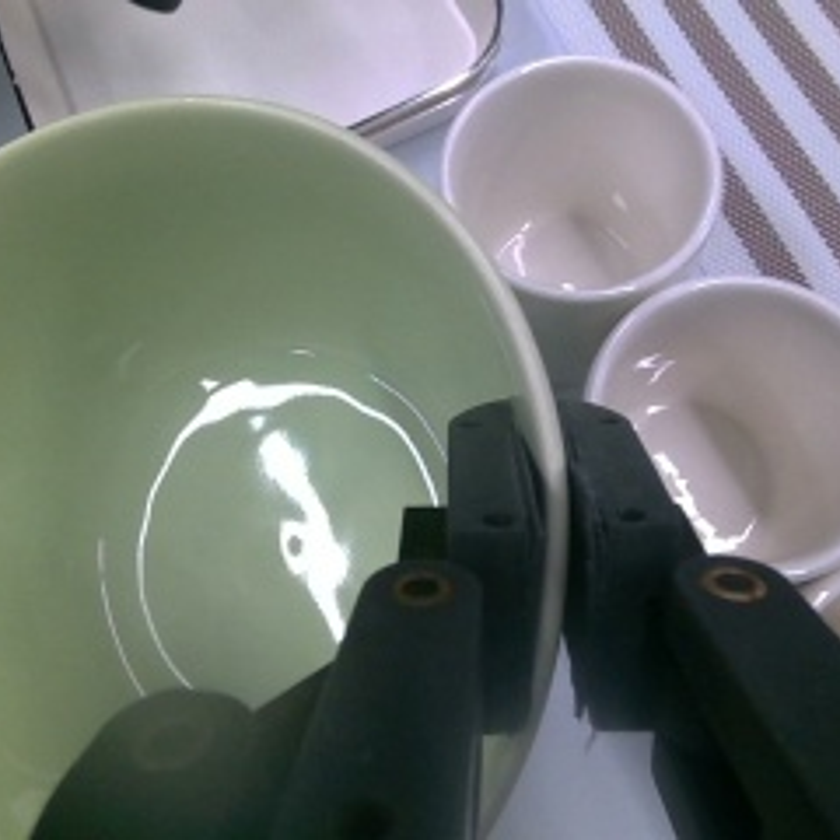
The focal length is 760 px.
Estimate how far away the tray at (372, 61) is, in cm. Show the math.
Actual size ≈ 16.3 cm
Edges: (12, 71), (481, 71)
Size in pixels = 481 - 12 = 469 px
Distance from the camera = focal length * actual size / size in pixels = 760 * 16.3 / 469 = 26.4 cm
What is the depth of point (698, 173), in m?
0.170
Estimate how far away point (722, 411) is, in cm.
20.7
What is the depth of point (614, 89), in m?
0.178
